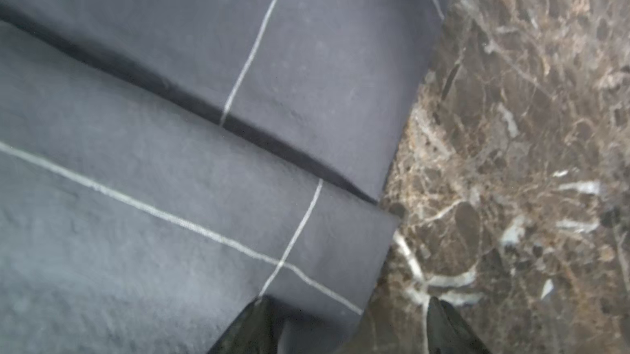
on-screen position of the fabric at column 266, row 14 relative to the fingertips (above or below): above
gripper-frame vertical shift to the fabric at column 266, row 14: up: 8.6 cm
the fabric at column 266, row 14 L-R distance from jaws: left: 2.8 cm
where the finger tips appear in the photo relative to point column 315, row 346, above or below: above
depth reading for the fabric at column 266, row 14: 9.5 cm
